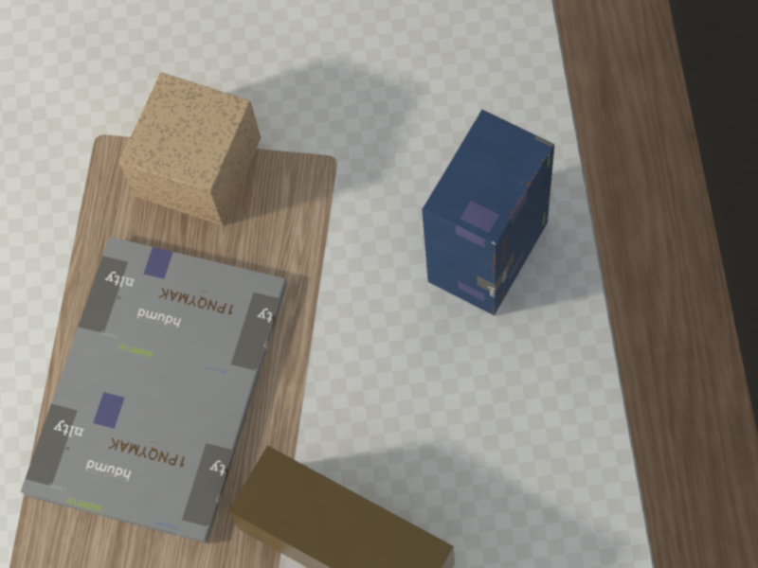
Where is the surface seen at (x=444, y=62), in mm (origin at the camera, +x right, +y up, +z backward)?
(58, 197, -1559)

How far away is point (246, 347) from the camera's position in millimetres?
1463

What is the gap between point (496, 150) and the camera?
1.351m

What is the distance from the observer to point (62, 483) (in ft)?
4.695

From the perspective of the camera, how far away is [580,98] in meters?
2.550

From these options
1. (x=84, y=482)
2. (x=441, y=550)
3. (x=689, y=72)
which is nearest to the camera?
(x=441, y=550)

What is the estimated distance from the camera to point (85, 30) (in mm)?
1589

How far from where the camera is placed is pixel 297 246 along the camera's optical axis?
1.505 m

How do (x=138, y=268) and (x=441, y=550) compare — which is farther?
(x=138, y=268)

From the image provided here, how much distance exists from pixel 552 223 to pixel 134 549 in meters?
0.443

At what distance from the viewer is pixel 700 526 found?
2.324 metres

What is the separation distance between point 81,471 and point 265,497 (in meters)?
0.172

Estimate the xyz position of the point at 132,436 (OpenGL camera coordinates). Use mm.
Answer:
(-202, -125, -1442)

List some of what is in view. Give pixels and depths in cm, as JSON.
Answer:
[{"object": "block", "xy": [328, 522], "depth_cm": 135.1}, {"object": "box", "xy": [190, 148], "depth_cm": 146.0}]

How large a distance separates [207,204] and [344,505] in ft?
0.957

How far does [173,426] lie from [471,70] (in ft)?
1.344

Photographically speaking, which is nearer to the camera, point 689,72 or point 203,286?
point 203,286

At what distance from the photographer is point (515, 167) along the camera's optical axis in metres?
1.345
